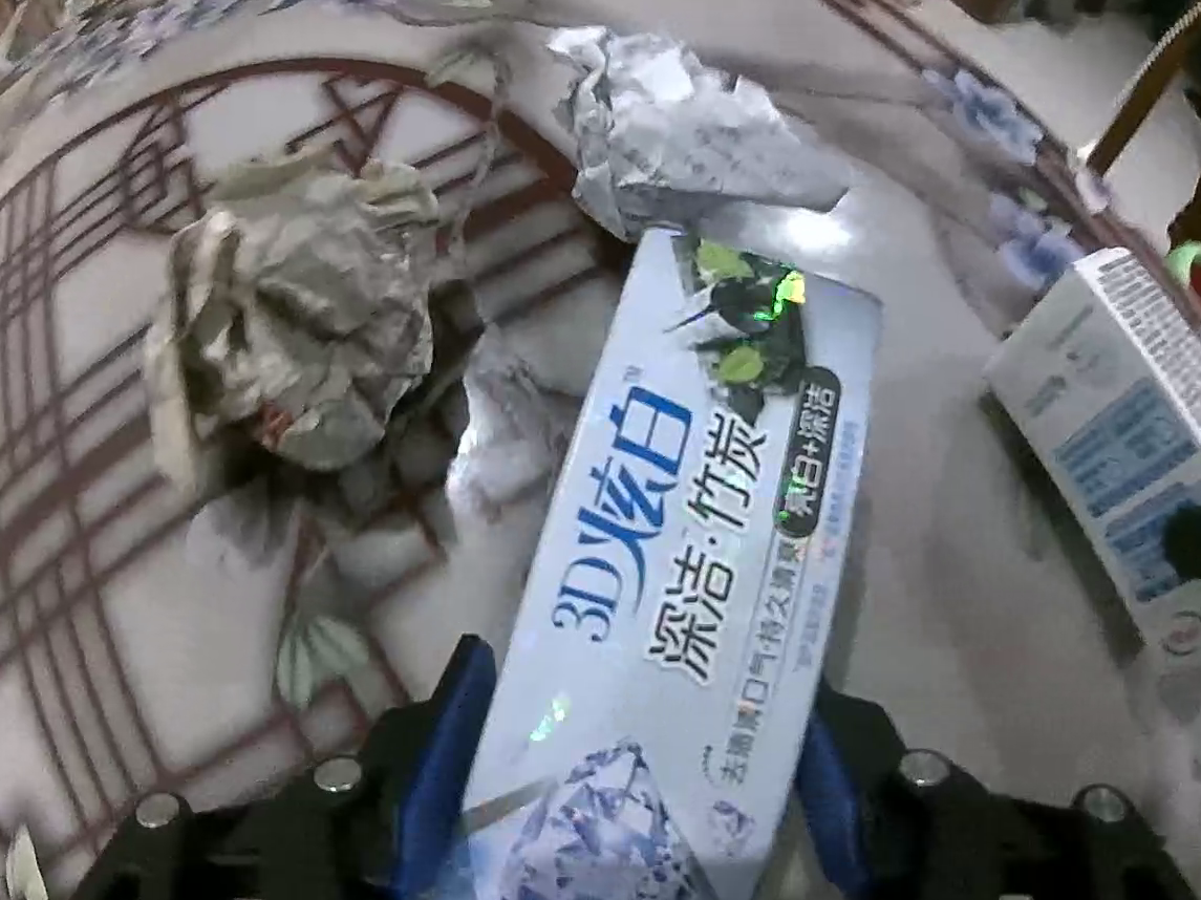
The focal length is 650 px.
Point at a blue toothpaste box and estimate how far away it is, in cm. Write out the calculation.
Position in the image: (640, 742)
Edges: (517, 618), (810, 705)
Apparent size = sqrt((810 - 517)^2 + (705 - 618)^2) = 306 px
Real size: about 4.5 cm
Depth = focal length * real size / apparent size = 650 * 4.5 / 306 = 9.6 cm
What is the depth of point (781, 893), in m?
0.132
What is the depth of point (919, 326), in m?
0.185
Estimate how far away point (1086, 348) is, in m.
0.129
